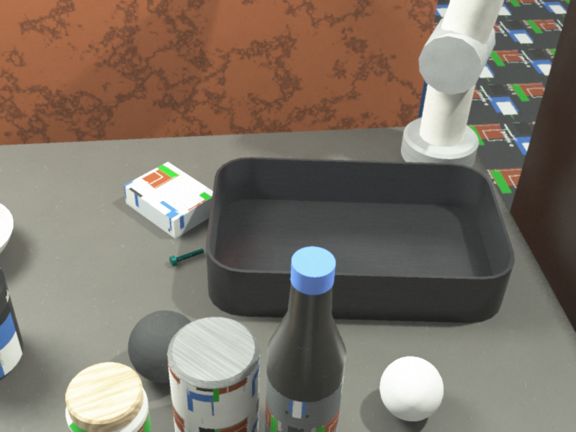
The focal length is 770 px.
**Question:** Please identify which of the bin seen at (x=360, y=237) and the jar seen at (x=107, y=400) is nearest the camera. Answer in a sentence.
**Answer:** I'd say the jar.

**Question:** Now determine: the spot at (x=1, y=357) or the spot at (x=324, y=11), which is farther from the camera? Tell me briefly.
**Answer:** Probably the spot at (x=324, y=11).

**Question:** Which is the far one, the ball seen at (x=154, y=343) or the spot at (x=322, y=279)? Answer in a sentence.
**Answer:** That's the ball seen at (x=154, y=343).

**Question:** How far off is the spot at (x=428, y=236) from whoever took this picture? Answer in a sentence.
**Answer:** I'd say 0.895 m.

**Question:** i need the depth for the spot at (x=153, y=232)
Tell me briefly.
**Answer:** Roughly 0.889 m.

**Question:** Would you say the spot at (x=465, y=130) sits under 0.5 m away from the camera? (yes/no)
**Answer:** no

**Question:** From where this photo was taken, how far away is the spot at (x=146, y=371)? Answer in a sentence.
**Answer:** It's 0.691 m away.

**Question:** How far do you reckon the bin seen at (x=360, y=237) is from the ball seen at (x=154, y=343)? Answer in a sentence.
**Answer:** I get 0.301 m.

